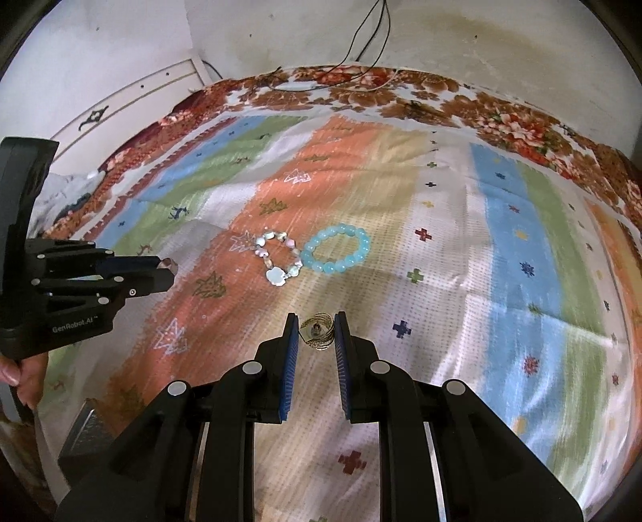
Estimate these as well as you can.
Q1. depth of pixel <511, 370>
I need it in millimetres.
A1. around 151 mm

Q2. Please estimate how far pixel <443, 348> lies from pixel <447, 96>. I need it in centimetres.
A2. around 72.6 cm

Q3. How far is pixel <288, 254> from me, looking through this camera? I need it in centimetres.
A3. around 25.6 cm

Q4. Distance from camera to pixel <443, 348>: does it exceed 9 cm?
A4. yes

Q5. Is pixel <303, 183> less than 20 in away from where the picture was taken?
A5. yes

